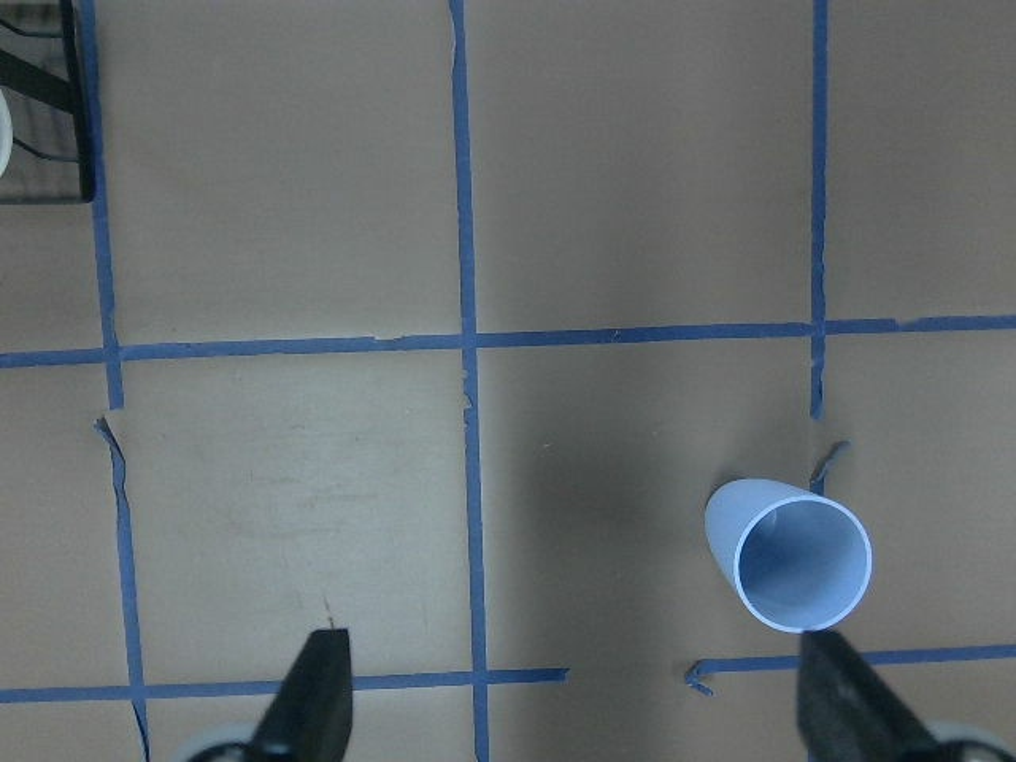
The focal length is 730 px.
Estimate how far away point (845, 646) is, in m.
0.136
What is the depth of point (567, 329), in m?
0.505
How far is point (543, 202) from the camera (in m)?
0.498
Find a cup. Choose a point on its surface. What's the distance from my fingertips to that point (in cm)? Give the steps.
Where the fingertips would meet: pixel (569, 647), depth: about 16.0 cm
Cup: pixel (788, 546), depth: about 49.8 cm
Forward = object depth - fingertip depth = 49.8 - 16.0 = 33.8 cm
Right of the fingertips: about 17.3 cm
Down from the fingertips: about 5.5 cm
Total distance = sqrt(forward^2 + right^2 + down^2) = sqrt(33.8^2 + 17.3^2 + 5.5^2) = 38.4 cm
